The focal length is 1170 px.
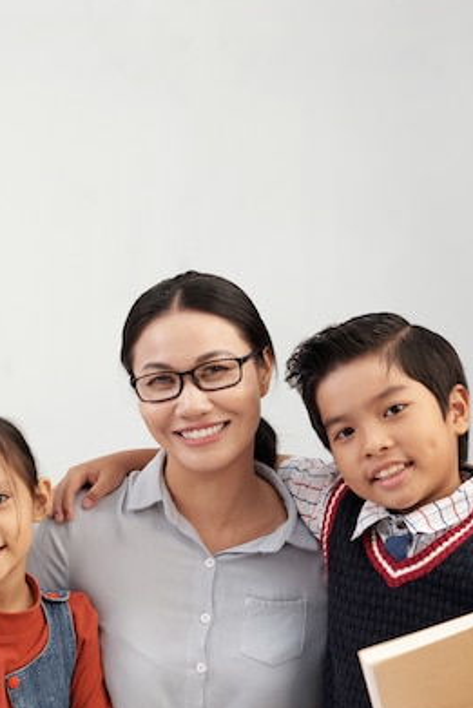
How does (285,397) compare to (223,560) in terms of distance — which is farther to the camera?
(285,397)

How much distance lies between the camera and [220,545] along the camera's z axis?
1.71 meters

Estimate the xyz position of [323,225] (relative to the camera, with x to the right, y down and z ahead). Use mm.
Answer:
(230, -339, 3118)

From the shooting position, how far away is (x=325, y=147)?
3126 mm

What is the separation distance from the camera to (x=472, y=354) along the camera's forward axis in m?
3.12

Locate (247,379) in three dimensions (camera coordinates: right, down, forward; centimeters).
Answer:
(2, 4, 167)

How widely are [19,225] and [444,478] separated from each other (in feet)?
6.08

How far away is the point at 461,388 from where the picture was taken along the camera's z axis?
161 centimetres

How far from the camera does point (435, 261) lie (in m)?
3.12

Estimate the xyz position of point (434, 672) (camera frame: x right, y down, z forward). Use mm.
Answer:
(219, 354, 1293)

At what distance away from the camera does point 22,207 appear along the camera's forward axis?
10.2ft

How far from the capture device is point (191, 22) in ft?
10.2

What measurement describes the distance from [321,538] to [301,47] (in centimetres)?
181

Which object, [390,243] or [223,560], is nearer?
[223,560]

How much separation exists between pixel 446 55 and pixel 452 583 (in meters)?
2.04

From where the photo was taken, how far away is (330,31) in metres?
3.13

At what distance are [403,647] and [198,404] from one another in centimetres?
48

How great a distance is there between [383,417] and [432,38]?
6.19 ft

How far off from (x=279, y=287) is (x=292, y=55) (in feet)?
2.01

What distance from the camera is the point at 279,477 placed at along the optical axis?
5.90 feet

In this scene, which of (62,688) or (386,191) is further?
(386,191)
